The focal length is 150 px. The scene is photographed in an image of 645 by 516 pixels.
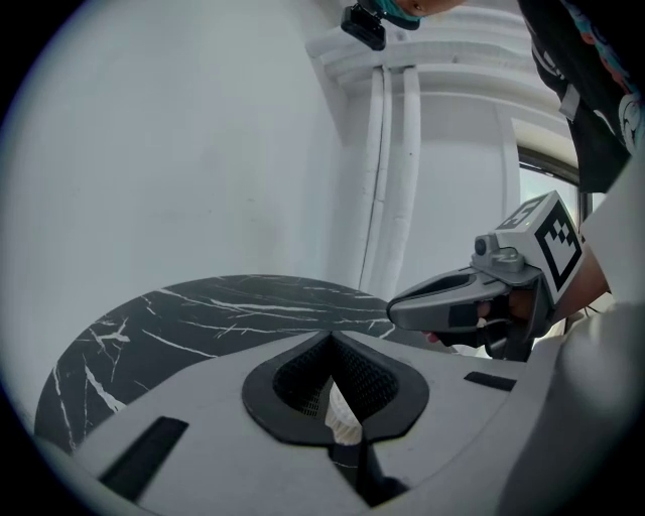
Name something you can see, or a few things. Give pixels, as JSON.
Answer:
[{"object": "cotton swab container", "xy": [343, 417]}]

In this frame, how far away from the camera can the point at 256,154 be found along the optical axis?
1.571 ft

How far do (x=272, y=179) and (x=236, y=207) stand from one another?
0.191m

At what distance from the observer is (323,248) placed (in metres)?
0.933

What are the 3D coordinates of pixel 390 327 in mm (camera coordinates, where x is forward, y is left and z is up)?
(331, -160, -166)

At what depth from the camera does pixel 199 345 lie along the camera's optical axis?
19.4 cm

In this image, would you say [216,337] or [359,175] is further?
[359,175]

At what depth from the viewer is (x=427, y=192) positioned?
0.673 metres

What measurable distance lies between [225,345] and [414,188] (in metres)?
0.813

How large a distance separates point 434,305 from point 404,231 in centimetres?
59.4

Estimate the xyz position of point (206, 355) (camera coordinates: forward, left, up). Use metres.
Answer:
(0.181, 0.187, -0.155)

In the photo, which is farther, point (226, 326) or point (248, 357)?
point (226, 326)

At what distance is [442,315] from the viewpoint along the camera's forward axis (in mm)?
98

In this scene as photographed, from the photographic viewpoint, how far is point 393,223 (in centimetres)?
62.5

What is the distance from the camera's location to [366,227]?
2.288 feet

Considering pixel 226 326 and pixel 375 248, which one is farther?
pixel 375 248

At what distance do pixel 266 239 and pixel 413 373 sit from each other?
24.99 inches

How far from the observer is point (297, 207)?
70.4 cm
